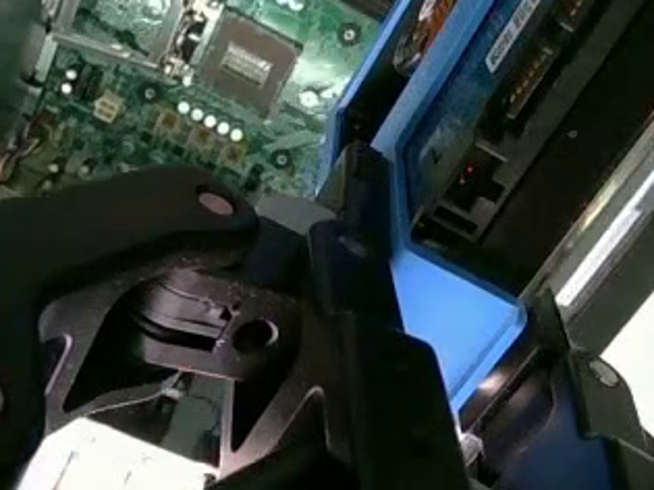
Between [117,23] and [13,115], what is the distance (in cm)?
7.3

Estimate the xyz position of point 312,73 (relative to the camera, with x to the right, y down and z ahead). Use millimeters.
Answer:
(-7, -85, 416)

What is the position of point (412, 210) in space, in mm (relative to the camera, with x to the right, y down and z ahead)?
(15, -6, 145)

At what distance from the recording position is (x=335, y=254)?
11.4cm

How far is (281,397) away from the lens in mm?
105

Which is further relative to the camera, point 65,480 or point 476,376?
point 65,480

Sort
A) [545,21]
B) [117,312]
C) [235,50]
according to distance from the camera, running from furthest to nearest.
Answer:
[235,50], [545,21], [117,312]

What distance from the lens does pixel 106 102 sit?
1.367 feet

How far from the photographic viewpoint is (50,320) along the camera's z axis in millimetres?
85

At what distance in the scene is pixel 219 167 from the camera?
441 mm

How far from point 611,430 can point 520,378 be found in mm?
23

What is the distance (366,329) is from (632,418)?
48 mm

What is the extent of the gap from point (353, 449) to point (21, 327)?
33mm

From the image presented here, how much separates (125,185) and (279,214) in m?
0.028

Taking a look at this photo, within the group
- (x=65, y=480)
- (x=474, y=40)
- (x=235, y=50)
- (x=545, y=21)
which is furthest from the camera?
(x=65, y=480)

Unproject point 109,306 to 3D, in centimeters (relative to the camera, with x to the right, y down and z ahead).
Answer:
(-2.5, 0.7, 9.5)

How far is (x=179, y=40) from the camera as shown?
406mm

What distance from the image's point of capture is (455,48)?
0.502 ft

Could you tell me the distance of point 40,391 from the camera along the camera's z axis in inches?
2.87

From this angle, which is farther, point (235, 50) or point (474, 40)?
point (235, 50)

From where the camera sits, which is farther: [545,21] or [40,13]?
[40,13]

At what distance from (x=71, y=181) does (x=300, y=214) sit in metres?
0.346

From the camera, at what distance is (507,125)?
13.4cm
